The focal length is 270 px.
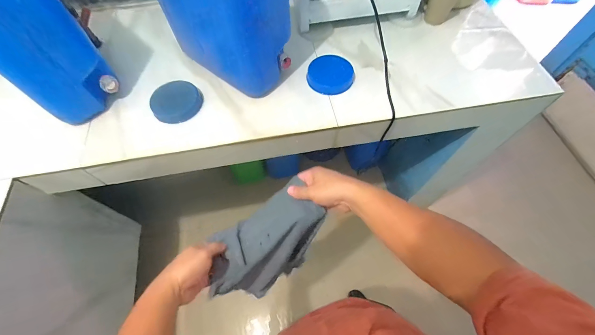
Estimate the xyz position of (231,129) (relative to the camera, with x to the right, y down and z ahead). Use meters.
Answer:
(-0.160, -0.091, 0.644)

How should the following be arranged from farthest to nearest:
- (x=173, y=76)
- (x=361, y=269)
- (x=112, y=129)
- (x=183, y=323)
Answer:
(x=361, y=269) > (x=183, y=323) > (x=173, y=76) > (x=112, y=129)

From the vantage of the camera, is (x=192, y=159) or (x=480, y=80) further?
(x=480, y=80)

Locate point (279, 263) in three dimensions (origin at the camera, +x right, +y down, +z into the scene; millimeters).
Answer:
(-40, 212, 592)

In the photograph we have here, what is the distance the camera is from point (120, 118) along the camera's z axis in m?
0.67

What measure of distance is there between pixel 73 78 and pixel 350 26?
0.72 metres

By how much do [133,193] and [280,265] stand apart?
29.82 inches

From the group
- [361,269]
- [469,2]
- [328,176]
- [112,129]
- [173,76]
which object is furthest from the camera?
[361,269]

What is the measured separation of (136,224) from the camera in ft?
3.37

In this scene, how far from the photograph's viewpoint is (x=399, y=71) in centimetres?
71.7

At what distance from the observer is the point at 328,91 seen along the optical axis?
68.7cm

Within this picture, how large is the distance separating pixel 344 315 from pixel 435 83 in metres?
0.95

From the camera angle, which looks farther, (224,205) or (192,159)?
(224,205)

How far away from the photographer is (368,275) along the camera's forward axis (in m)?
1.40

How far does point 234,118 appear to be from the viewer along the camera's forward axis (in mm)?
655

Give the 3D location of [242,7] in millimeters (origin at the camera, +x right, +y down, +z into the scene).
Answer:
(-99, -288, 481)

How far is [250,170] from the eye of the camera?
4.772 ft

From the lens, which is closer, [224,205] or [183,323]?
[183,323]

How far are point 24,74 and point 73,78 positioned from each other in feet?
0.24

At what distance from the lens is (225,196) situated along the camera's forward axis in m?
1.46

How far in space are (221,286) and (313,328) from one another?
0.19 metres

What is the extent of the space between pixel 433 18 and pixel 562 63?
1413 mm

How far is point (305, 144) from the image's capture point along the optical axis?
66.4 centimetres
